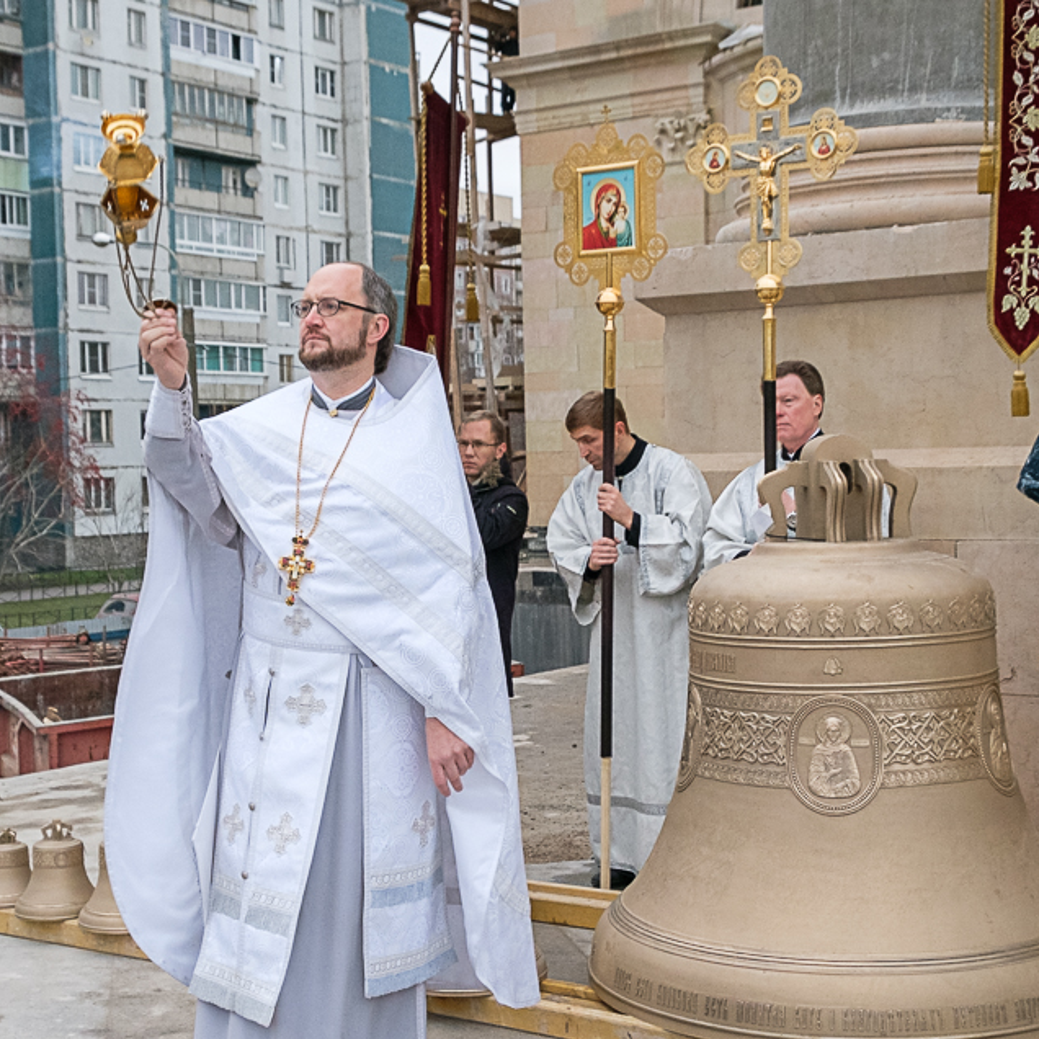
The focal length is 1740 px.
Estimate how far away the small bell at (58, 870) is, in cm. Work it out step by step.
Opposite edges: (57, 819), (57, 921)
Real size ≈ 32.7 cm
Size in the image = 921 - 819 = 102 px
Distance from the camera = focal length * real size / size in the image = 1740 * 32.7 / 102 = 557.8 cm
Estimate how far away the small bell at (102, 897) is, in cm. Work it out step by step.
Opposite edges: (100, 844), (126, 933)
Real size ≈ 28.4 cm
Size in the image = sqrt((126 - 100)^2 + (933 - 844)^2) = 93 px
Distance from the camera = focal length * real size / size in the image = 1740 * 28.4 / 93 = 531.4 cm
